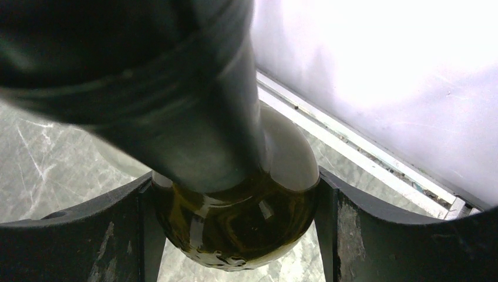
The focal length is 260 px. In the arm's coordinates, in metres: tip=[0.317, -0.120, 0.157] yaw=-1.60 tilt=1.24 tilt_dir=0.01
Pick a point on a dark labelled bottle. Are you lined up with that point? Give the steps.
Dark labelled bottle: pixel (235, 226)
Going straight down, the gripper lands at: (263, 204)
Offset right in the picture ≈ 0.004 m
Offset up in the picture ≈ -0.033 m
Picture right, in the arm's axes = (cos(yaw), sin(yaw)) = (cos(-1.60), sin(-1.60)) = (-0.029, -1.000)
Picture up, in the arm's axes = (-sin(yaw), cos(yaw)) = (1.000, -0.029)
Move = offset right × picture right + offset up × picture up = 0.004 × (-0.029, -1.000) + (-0.033) × (1.000, -0.029) = (-0.033, -0.003) m
Goal = tip + move = (0.317, -0.120) + (-0.033, -0.003) = (0.284, -0.123) m
Distance to move = √((-0.033)² + (-0.003)²) = 0.033 m
Lined up (within 0.02 m)? 0.033 ≥ 0.02, so no
